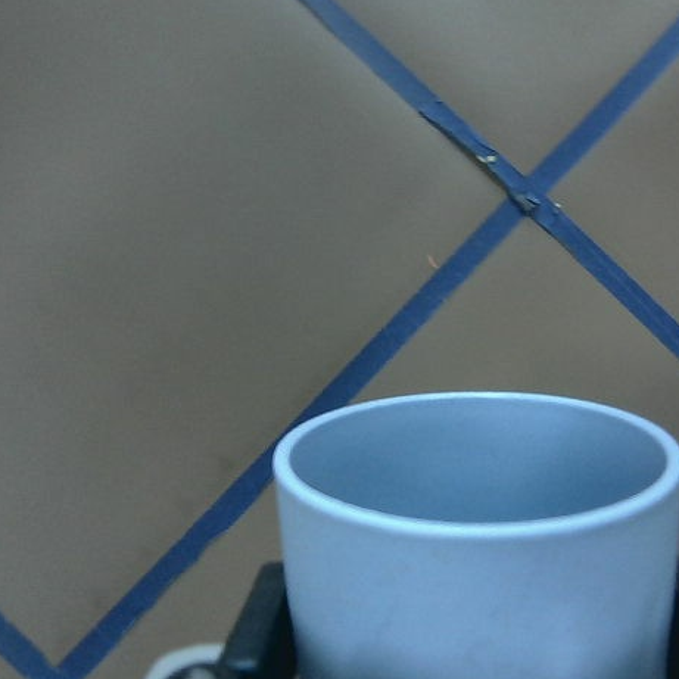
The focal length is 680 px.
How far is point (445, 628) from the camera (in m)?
0.129
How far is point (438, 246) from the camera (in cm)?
25.6
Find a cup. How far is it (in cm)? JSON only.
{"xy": [480, 539], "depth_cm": 12.7}
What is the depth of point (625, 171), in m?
0.266
